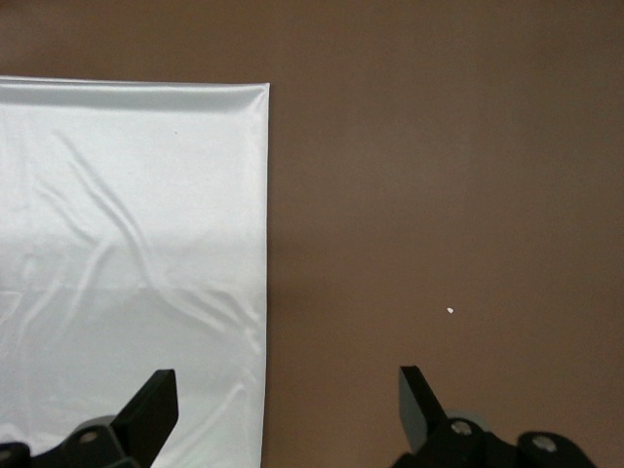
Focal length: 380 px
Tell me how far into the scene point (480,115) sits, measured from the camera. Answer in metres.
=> around 0.585 m
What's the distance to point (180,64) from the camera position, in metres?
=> around 0.589 m
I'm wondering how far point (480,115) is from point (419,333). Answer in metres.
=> around 0.362 m
